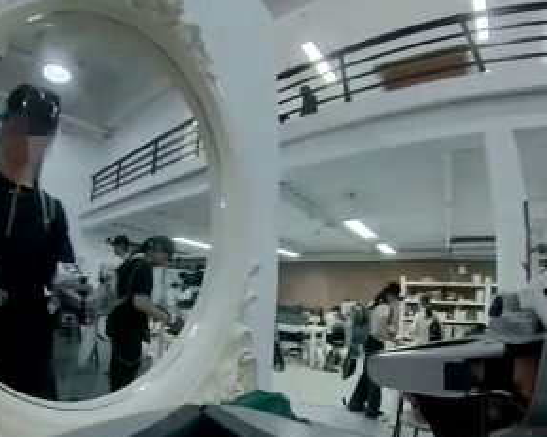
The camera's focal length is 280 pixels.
1. Note to self: check how much farther point column 273, row 87 is from the camera than point column 228, row 118. Use a full sentence.
The depth of point column 273, row 87 exceeds that of point column 228, row 118 by 0.31 metres.
2. Where along the depth axis is point column 144, row 12, counting from the camera? Use a full sentence.
The camera sees point column 144, row 12 at a depth of 0.39 metres.
3. Need depth of point column 390, row 156 from the camera. Use a full sentence.
Measured from the camera, point column 390, row 156 is 2.74 metres away.
4. How far from the camera would you say point column 377, row 76 is? Use a full sentence.
Seen from the camera, point column 377, row 76 lies at a depth of 2.95 metres.
5. Let me know the depth of point column 371, row 137. Use a full sentence.
From the viewpoint of this photo, point column 371, row 137 is 2.62 metres away.
6. Estimate the distance between the camera and point column 396, row 44. Use a full sentence.
In camera coordinates, point column 396, row 44 has a depth of 2.93 metres.
7. Point column 144, row 12 and point column 377, row 76: distance? Use a full sentence.
The distance separating point column 144, row 12 and point column 377, row 76 is roughly 3.09 metres.
8. How far apart, point to point, are point column 228, row 118 and point column 273, row 87? Use a full sentence.
A string stretched from point column 228, row 118 to point column 273, row 87 would measure 0.38 metres.
